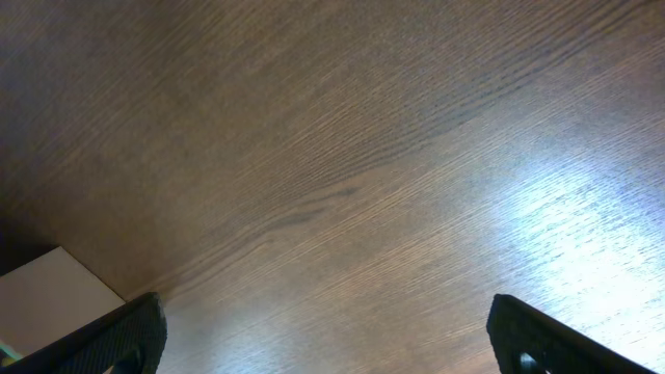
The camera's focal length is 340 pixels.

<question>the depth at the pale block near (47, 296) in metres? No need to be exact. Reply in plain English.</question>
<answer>The z-distance from the camera to the pale block near (47, 296) is 0.32 m.</answer>
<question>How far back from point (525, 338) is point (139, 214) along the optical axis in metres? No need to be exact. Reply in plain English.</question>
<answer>The depth gap between point (525, 338) and the farther point (139, 214) is 0.26 m.</answer>
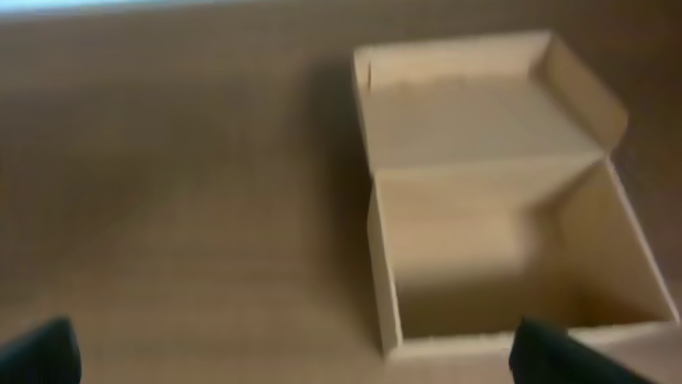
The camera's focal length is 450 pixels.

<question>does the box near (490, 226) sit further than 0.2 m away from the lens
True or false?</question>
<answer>true</answer>
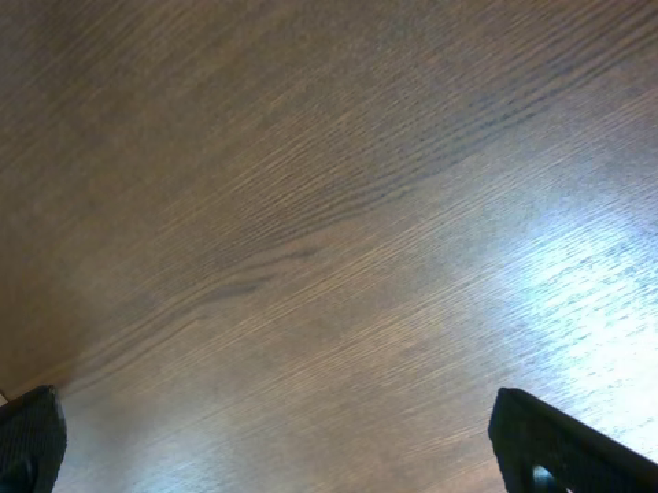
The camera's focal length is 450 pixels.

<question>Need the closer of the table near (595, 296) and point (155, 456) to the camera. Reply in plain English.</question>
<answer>In this photo, of the table near (595, 296) and point (155, 456), the one closer to the camera is the table near (595, 296).</answer>
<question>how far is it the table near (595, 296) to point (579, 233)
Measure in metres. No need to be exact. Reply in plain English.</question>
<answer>The table near (595, 296) and point (579, 233) sit about 0.05 m from each other.</answer>
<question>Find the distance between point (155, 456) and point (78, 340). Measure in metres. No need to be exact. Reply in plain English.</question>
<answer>The real-world distance between point (155, 456) and point (78, 340) is approximately 0.12 m.</answer>
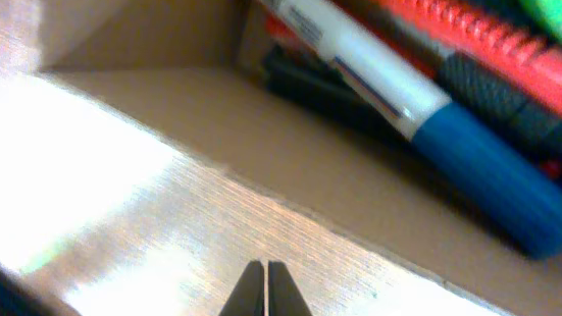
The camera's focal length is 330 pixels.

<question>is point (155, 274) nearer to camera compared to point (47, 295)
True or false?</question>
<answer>true</answer>
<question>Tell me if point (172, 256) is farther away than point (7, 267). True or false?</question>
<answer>false</answer>
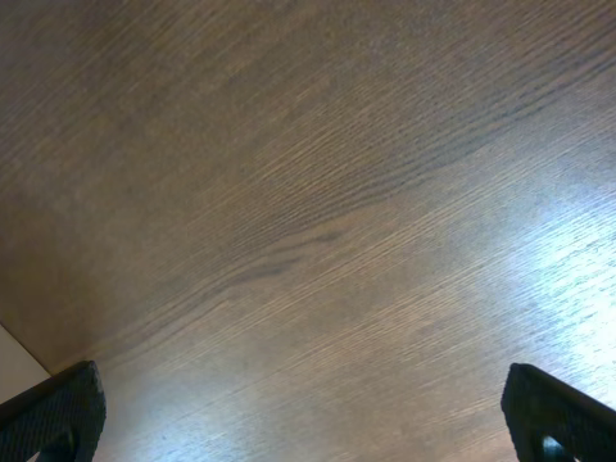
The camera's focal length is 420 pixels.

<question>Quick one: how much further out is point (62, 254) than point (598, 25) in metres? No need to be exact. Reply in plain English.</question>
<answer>The distance from the camera to point (62, 254) minus the distance to point (598, 25) comes out to 0.09 m.</answer>
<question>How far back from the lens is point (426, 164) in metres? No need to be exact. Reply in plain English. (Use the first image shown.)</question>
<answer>The distance from the camera to point (426, 164) is 0.29 m.</answer>
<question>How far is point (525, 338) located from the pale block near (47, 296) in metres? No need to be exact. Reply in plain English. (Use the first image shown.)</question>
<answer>Taking depth into account, point (525, 338) and the pale block near (47, 296) are 0.40 m apart.</answer>
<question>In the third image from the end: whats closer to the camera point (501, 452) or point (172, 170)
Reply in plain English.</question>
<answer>Looking at point (501, 452) and point (172, 170), what sits nearer the lens is point (501, 452).</answer>
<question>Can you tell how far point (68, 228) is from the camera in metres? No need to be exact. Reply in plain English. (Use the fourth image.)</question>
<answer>Point (68, 228) is at a depth of 0.26 m.</answer>
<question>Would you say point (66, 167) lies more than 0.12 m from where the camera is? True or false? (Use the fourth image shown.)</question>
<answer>true</answer>
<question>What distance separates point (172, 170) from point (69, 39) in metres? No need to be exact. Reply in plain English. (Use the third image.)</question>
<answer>A string stretched from point (172, 170) to point (69, 39) would measure 0.10 m.</answer>
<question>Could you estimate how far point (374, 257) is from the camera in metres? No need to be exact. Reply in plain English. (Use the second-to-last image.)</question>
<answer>The camera is separated from point (374, 257) by 0.17 m.</answer>
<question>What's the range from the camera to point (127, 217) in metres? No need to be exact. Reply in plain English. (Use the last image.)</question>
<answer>The distance from the camera to point (127, 217) is 0.32 m.</answer>
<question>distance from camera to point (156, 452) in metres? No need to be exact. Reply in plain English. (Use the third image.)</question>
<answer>In camera coordinates, point (156, 452) has a depth of 0.37 m.</answer>
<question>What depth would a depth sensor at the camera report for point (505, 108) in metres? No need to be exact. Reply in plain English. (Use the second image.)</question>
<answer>Along the camera's viewing axis, point (505, 108) is 0.44 m out.</answer>
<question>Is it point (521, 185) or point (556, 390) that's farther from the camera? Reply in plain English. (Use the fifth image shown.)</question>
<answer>Between point (521, 185) and point (556, 390), the more distant from the lens is point (521, 185).</answer>
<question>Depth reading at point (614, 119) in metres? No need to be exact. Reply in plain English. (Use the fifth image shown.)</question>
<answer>Seen from the camera, point (614, 119) lies at a depth of 0.26 m.</answer>
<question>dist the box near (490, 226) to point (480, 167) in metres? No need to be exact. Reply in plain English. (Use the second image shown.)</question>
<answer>The Euclidean distance from the box near (490, 226) to point (480, 167) measures 0.10 m.</answer>
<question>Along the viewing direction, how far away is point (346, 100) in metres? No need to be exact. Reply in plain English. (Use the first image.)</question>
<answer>Point (346, 100) is at a depth of 0.28 m.</answer>
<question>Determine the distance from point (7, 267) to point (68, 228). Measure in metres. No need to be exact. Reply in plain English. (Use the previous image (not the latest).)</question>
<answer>The real-world distance between point (7, 267) and point (68, 228) is approximately 0.13 m.</answer>
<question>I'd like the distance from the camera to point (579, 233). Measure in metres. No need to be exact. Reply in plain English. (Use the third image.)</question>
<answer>The photo places point (579, 233) at a depth of 0.30 m.</answer>
